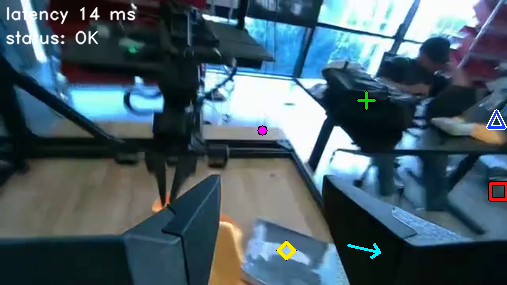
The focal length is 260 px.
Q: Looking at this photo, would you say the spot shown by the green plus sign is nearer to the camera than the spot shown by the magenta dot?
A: No
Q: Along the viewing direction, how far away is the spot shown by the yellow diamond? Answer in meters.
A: 0.54 m
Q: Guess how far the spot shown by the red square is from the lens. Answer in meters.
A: 2.36 m
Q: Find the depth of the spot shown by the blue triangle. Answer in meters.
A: 1.63 m
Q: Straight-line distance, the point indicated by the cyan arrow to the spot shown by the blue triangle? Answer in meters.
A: 2.20 m
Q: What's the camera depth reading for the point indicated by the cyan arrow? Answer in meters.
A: 0.07 m
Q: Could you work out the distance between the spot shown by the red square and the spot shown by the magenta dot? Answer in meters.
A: 2.71 m
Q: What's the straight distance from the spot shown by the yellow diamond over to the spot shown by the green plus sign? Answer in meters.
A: 0.91 m
